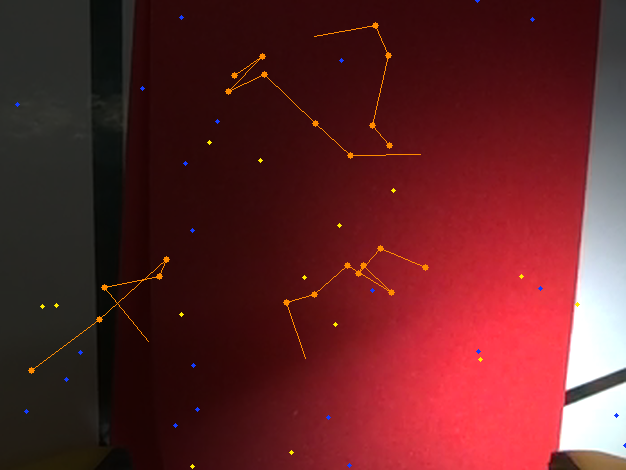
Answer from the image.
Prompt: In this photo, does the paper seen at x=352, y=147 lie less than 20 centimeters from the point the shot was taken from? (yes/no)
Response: Yes

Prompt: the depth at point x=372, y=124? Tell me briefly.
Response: The camera is 11.3 centimeters from point x=372, y=124.

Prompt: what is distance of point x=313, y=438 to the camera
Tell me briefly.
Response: That's 11.7 centimeters.

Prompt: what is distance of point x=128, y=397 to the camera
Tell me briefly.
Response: Its depth is about 9.7 centimeters.

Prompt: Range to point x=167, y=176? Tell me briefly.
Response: I'd estimate 9.4 centimeters.

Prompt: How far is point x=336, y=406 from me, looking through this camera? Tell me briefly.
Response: I'd say 11.9 centimeters.

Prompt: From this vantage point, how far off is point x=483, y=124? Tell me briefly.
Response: I'd say 12.8 centimeters.

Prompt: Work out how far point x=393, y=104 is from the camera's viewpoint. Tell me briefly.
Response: Point x=393, y=104 sits about 11.5 centimeters away.

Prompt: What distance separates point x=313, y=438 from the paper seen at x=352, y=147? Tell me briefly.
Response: My estimate is 4.8 centimeters.

